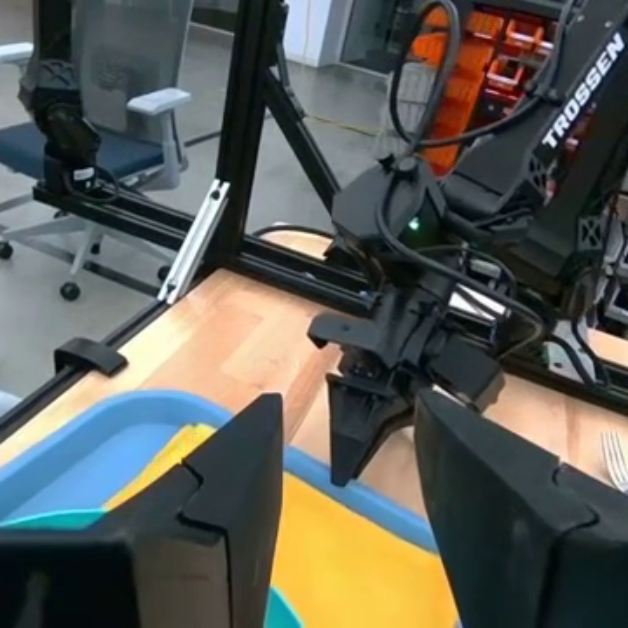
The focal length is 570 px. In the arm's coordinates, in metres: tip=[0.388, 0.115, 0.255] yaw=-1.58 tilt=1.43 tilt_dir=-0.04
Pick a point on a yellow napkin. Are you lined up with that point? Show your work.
Yellow napkin: at (356, 578)
Where the gripper would land if lowered straight down: below the image
Error right in the image ≈ 0.077 m
Error up in the image ≈ 0.151 m
Image right, in the arm's axes = (cos(yaw), sin(yaw)) = (cos(-1.58), sin(-1.58)) = (-0.009, -1.000)
Image up, in the arm's axes = (-sin(yaw), cos(yaw)) = (1.000, -0.009)
Move = error right × image right + error up × image up = 0.077 × (-0.009, -1.000) + 0.151 × (1.000, -0.009) = (0.150, -0.078) m
Target = tip + move = (0.388, 0.115) + (0.150, -0.078) = (0.538, 0.037) m
Distance to move = √(0.150² + (-0.078)²) = 0.169 m
Lined up (within 0.02 m)? 0.169 ≥ 0.02, so no
